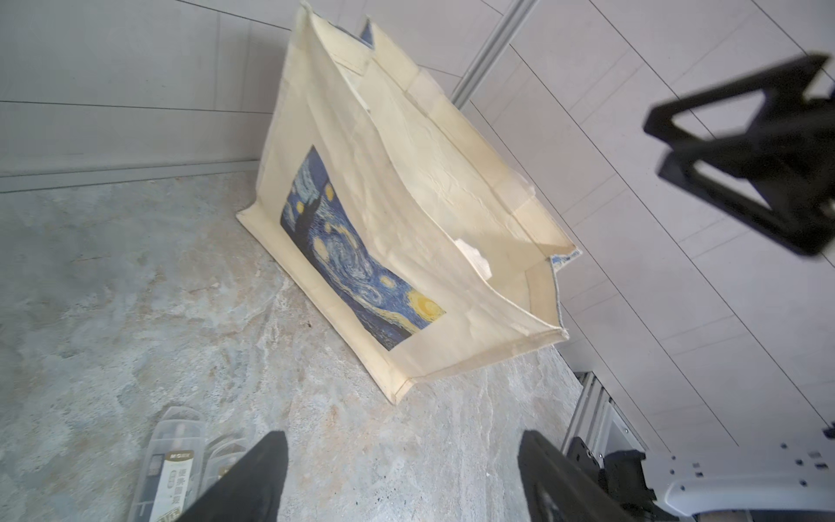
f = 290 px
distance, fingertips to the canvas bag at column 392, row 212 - 18.0 centimeters
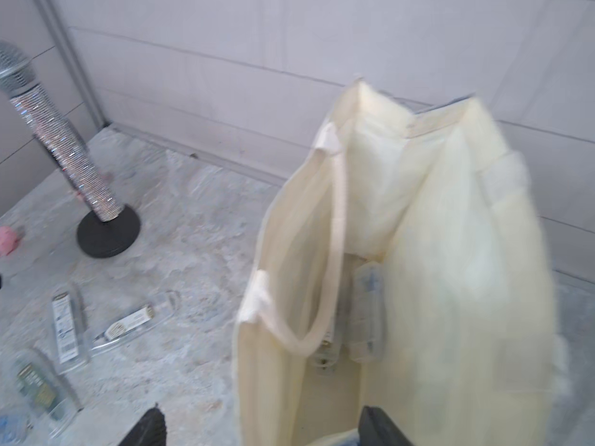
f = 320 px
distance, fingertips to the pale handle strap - 10.9 centimeters
